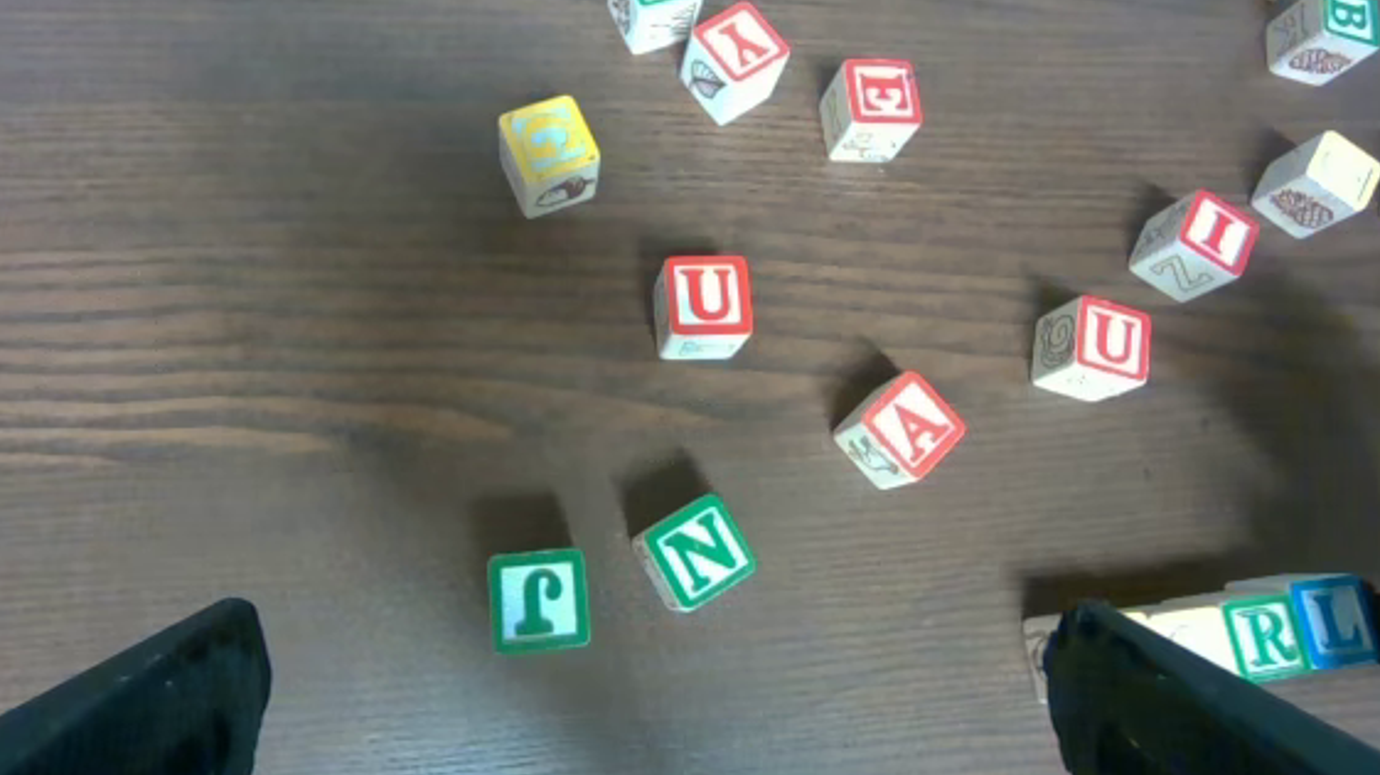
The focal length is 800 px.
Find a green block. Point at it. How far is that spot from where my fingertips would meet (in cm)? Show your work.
Where the fingertips would meet: at (642, 648), depth: about 9.5 cm
Green block: at (537, 581), depth: about 25.3 cm
Forward = object depth - fingertip depth = 25.3 - 9.5 = 15.8 cm
Right of the fingertips: about -3.5 cm
Down from the fingertips: about 3.4 cm
Distance = sqrt(forward^2 + right^2 + down^2) = sqrt(15.8^2 + (-3.5)^2 + 3.4^2) = 16.5 cm
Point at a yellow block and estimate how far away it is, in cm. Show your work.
Location: (542, 129)
Edges: (514, 153), (587, 123)
Size in the image = sqrt((587 - 514)^2 + (153 - 123)^2) = 79 px
Physical size: about 2.9 cm
Distance = focal length * physical size / size in the image = 800 * 2.9 / 79 = 29.4 cm
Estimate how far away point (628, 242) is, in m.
0.32
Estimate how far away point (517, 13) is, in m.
0.34
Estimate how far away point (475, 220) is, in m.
0.32
